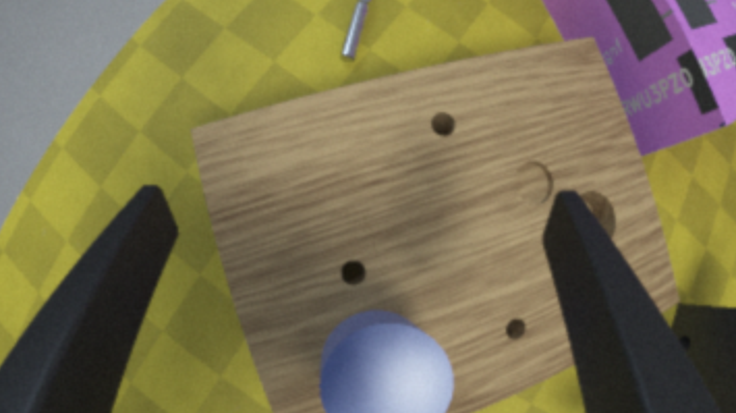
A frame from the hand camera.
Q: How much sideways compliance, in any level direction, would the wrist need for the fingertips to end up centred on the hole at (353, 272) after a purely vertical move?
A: 1.7 centimetres
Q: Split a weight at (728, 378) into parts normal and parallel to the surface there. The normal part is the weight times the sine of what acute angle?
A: 0°
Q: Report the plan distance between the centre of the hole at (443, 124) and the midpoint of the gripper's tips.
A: 6.1 centimetres
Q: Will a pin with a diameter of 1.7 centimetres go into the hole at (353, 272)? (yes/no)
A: No
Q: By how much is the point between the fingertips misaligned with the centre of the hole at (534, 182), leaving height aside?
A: 8.5 centimetres
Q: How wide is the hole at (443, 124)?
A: 1.1 centimetres
